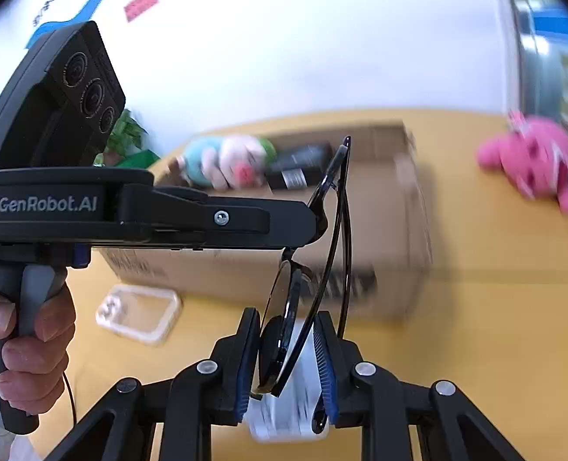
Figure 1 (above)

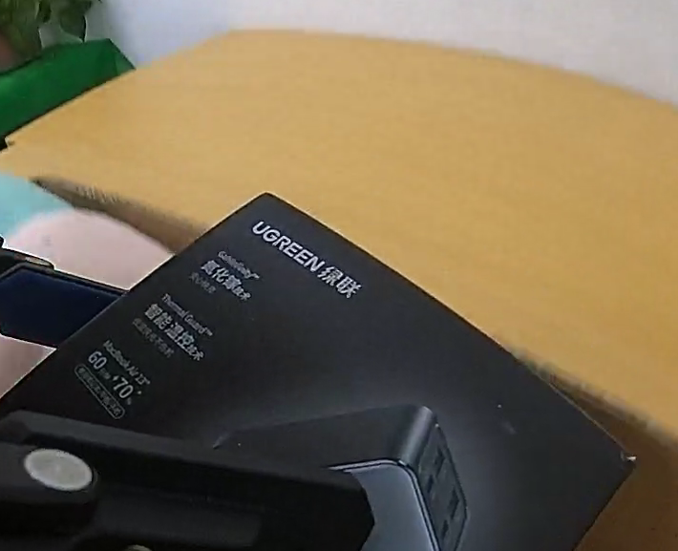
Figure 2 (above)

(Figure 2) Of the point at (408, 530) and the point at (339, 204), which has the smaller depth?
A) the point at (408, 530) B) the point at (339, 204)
A)
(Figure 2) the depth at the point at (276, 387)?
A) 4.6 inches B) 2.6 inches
A)
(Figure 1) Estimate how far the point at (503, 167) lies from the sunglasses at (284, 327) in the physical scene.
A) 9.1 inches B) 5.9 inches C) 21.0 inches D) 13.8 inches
C)
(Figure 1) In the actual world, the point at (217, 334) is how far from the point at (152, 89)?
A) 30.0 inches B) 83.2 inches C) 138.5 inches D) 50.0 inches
D)
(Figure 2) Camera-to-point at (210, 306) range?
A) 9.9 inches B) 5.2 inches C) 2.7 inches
B)
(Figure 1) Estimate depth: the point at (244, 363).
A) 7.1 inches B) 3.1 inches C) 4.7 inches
B)
